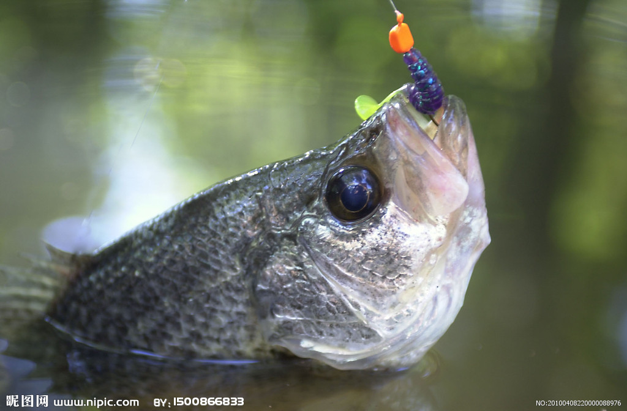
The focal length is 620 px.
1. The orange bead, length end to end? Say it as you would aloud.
One centimetre
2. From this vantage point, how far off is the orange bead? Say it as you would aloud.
Fourteen centimetres
